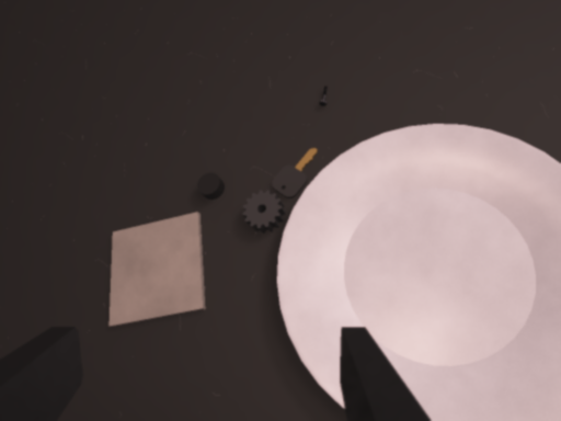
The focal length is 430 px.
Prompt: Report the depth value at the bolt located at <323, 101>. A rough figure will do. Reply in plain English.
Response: The bolt located at <323, 101> lies at roughly 0.39 meters from the camera.

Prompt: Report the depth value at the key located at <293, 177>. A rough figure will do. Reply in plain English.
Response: The key located at <293, 177> lies at roughly 0.37 meters from the camera.

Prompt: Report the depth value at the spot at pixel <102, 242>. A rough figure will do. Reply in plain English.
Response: The spot at pixel <102, 242> lies at roughly 0.40 meters from the camera.

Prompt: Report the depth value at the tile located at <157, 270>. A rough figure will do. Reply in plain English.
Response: The tile located at <157, 270> lies at roughly 0.37 meters from the camera.

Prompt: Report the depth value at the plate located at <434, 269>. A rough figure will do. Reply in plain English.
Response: The plate located at <434, 269> lies at roughly 0.31 meters from the camera.

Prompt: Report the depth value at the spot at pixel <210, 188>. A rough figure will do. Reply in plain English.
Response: The spot at pixel <210, 188> lies at roughly 0.38 meters from the camera.

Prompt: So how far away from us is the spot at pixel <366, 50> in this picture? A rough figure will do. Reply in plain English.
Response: The z-distance from the camera to the spot at pixel <366, 50> is 0.40 meters.

